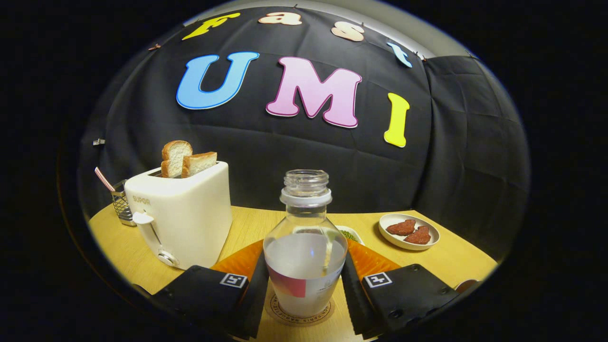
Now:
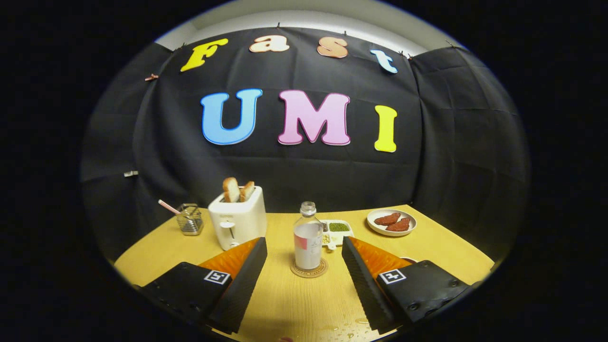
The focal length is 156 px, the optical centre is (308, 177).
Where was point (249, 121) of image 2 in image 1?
[233, 84]
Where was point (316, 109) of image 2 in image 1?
[321, 81]
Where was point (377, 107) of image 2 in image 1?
[390, 95]
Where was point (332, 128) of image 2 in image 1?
[338, 105]
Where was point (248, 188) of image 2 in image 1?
[203, 160]
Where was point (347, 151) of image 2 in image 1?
[352, 137]
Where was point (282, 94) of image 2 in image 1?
[282, 59]
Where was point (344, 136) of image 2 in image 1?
[351, 117]
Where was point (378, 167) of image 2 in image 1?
[384, 163]
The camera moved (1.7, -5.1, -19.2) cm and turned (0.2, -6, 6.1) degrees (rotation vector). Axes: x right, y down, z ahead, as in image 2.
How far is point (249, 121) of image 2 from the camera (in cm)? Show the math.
Same point in image 1: (233, 84)
Lens distortion: too large to triangulate
Estimated depth ≈ 61.1 cm
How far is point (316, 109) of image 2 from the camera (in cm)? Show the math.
Same point in image 1: (321, 81)
Lens distortion: too large to triangulate
Estimated depth ≈ 66.2 cm
